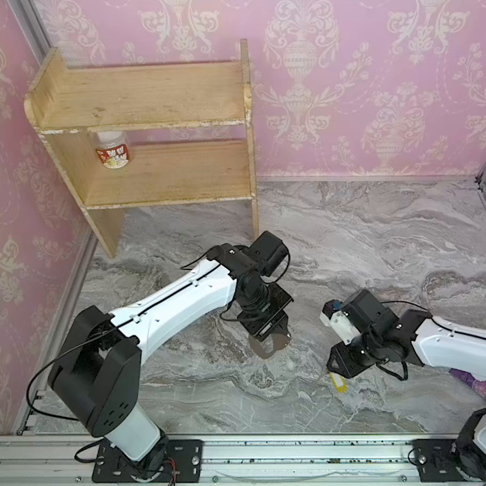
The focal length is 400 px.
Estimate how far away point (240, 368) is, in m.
0.864
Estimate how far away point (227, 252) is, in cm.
62.0
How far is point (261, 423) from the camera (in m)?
0.793
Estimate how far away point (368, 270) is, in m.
1.024
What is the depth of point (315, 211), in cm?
116.9
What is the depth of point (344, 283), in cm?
100.2
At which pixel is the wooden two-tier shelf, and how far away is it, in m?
(156, 174), 0.955 m
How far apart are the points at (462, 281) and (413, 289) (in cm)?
12.8
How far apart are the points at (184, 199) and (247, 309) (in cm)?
32.4
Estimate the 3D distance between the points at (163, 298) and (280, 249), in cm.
25.0
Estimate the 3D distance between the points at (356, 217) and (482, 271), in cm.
35.2
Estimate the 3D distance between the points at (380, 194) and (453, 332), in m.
0.677
